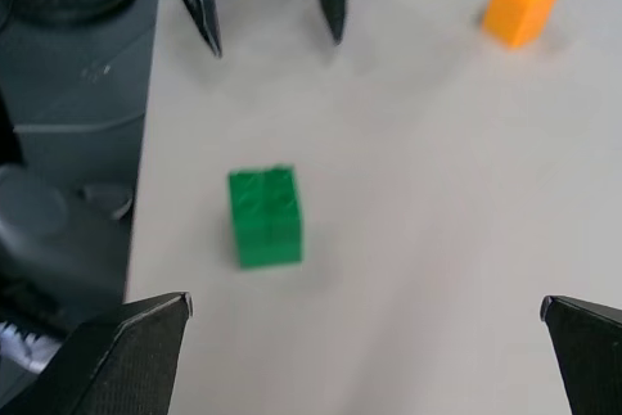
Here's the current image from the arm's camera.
How wide is the green cube, for grasping purposes? Tell me briefly. 2.9 cm
Measure longest side of the green cube. Tell me briefly. Around 4.4 cm long.
Need depth of the green cube from the camera. Tell me briefly. Close to 21.2 cm.
